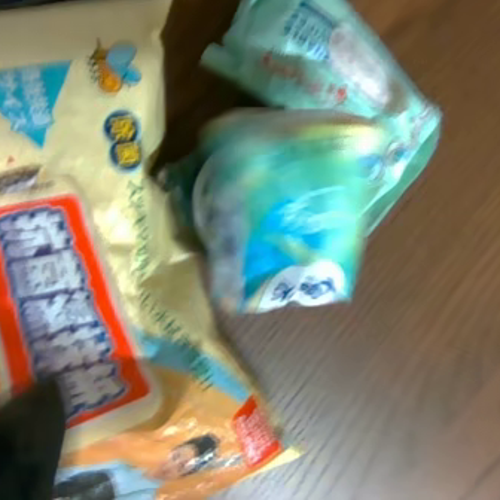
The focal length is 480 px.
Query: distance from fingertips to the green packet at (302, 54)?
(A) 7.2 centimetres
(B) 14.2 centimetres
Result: (B)
